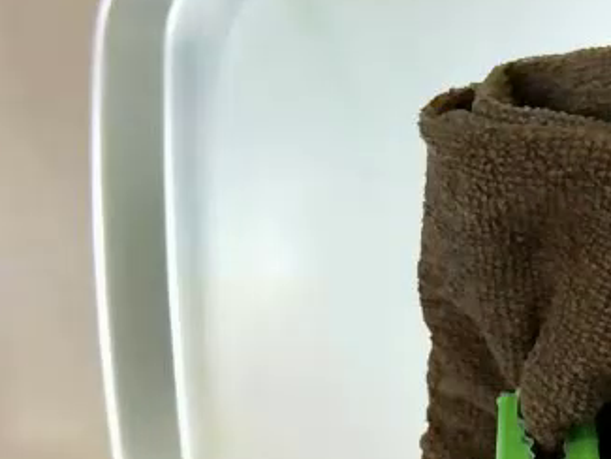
**Between pixel (564, 439) and pixel (329, 424), how far is it in inches?**
4.5 inches

**How much further away from here is the tray near (309, 142) than pixel (555, 145) in inches?**
3.9 inches

**Estimate the distance between the camera and pixel (329, 424). Give it in inches.**
8.5 inches

